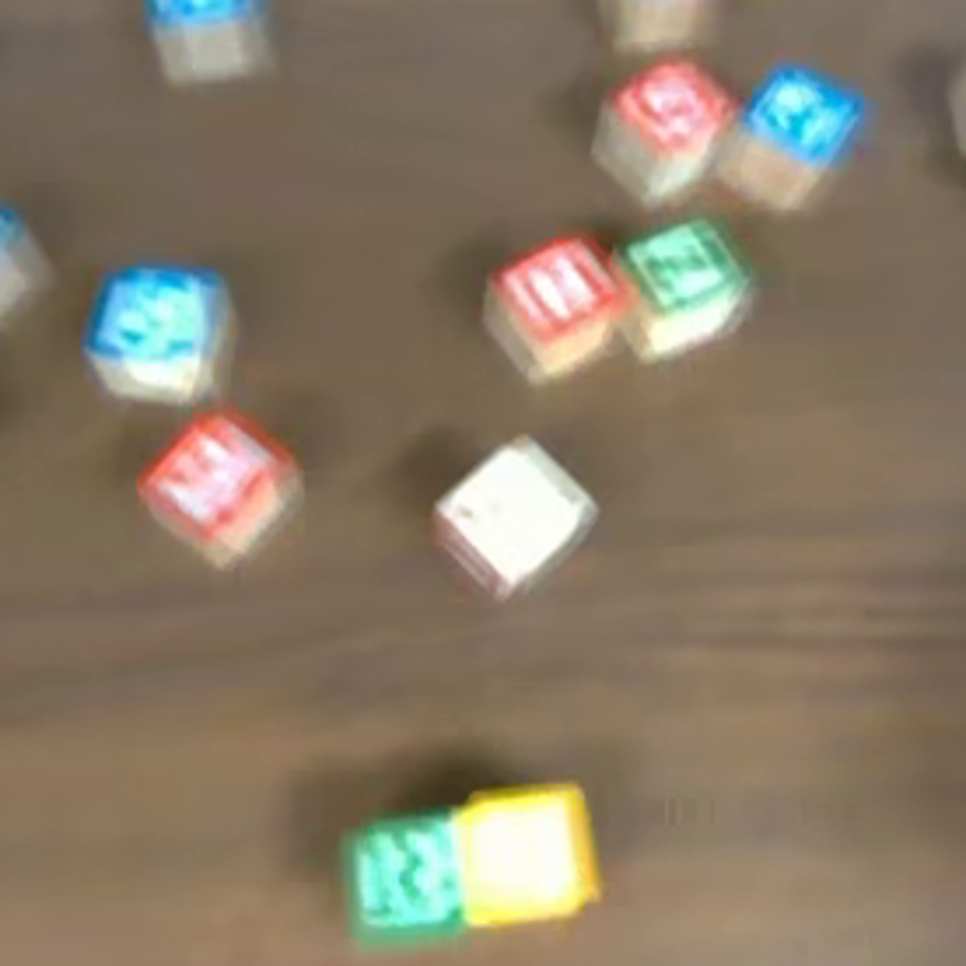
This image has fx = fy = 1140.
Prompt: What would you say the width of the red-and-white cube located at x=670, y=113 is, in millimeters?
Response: 46 mm

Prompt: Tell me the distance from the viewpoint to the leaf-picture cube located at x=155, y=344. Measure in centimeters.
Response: 36.1 cm

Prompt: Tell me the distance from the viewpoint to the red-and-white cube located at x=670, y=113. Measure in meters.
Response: 0.392 m

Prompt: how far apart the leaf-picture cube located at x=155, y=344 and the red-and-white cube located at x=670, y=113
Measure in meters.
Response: 0.193 m

